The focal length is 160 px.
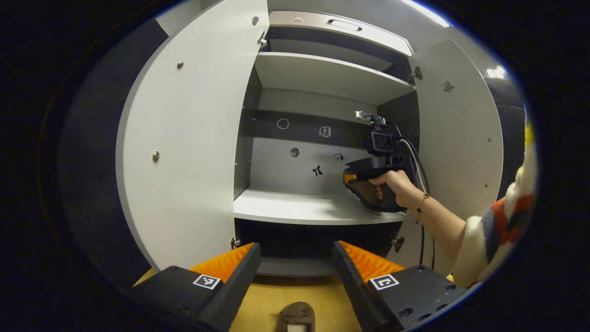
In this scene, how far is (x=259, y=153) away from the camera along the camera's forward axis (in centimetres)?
59.4

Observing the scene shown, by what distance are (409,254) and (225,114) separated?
56.9 cm

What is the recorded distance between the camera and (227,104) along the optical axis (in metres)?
0.236

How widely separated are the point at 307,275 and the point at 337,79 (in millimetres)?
675

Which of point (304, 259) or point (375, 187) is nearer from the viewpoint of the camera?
point (375, 187)

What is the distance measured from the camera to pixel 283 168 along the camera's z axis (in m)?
0.604

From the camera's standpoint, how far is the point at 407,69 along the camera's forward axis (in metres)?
0.353

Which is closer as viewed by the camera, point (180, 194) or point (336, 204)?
point (180, 194)

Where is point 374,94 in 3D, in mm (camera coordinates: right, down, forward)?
(294, -307, 487)

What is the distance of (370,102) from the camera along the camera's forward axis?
1.897ft

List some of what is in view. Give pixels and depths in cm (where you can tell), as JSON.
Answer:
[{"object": "wooden floor", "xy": [323, 306]}, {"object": "white shelf", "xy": [298, 210], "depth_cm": 38.9}]

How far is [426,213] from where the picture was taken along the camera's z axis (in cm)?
20.9

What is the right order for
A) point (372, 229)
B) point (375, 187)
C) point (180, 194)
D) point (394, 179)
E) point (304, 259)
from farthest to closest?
point (372, 229) > point (304, 259) > point (375, 187) > point (394, 179) > point (180, 194)

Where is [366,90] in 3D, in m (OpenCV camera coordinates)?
(0.254, -0.311, 0.472)

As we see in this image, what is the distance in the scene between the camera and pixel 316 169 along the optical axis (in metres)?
0.608

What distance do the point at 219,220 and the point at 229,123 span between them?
19.7 cm

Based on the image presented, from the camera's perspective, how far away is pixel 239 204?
0.375 meters

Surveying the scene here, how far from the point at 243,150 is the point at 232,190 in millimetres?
171
